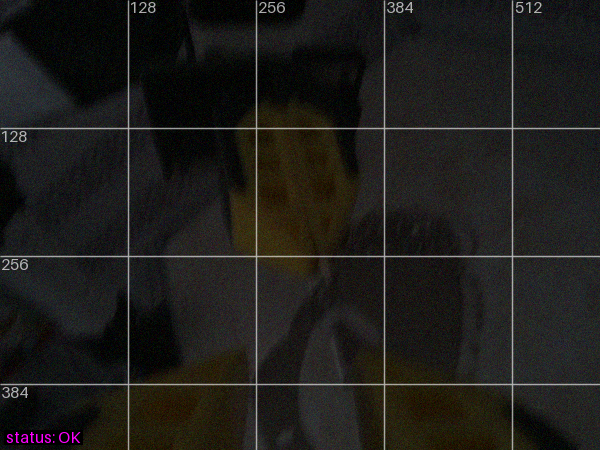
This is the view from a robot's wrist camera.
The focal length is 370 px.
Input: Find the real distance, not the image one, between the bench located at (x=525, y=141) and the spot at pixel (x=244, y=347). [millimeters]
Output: 471
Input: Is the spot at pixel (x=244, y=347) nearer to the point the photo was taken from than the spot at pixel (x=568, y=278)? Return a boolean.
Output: False
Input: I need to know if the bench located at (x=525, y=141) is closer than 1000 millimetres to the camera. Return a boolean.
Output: True
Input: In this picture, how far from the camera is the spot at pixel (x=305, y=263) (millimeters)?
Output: 129
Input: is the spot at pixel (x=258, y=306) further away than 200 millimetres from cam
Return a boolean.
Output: True
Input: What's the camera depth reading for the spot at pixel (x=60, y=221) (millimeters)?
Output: 749
